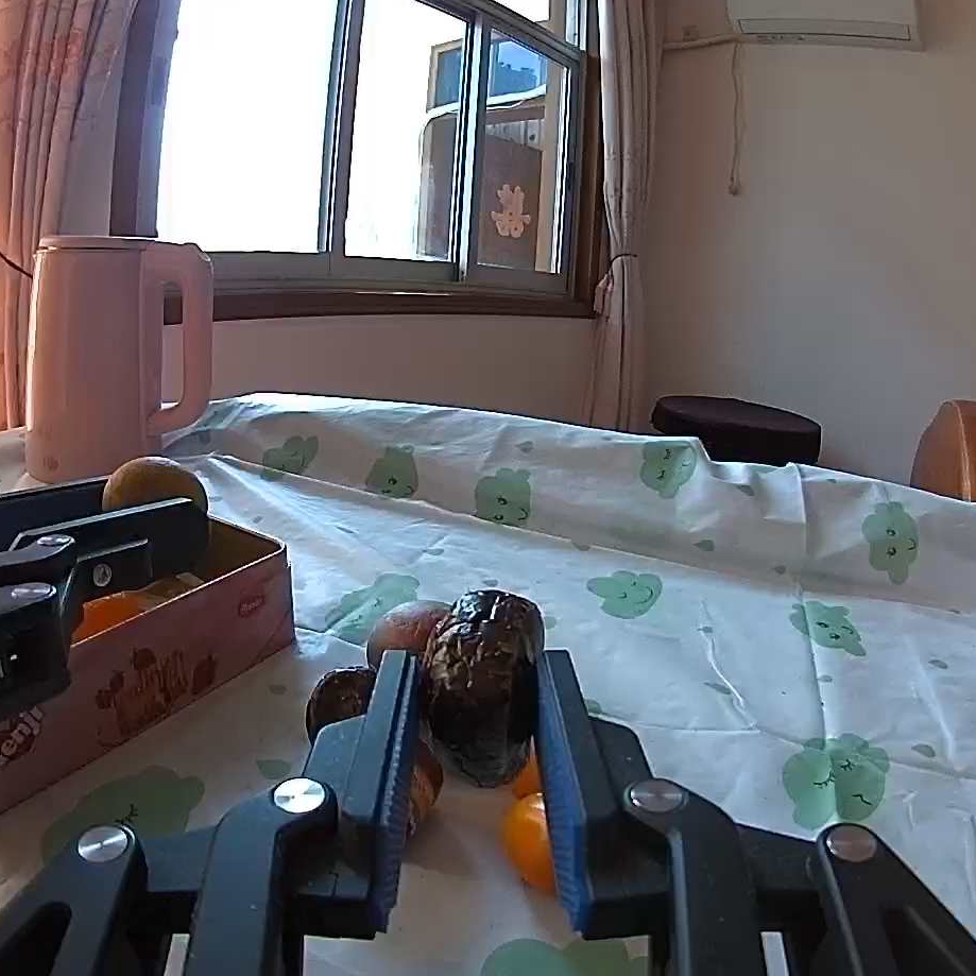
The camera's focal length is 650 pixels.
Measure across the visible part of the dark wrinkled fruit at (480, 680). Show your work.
Real span: about 3.8 cm
Endpoints: (470, 778), (490, 589)
Span in the image = sqrt((490 - 470)^2 + (778 - 589)^2) = 190 px
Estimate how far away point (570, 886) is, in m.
0.069
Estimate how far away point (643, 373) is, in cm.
246.0
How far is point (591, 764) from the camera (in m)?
0.084
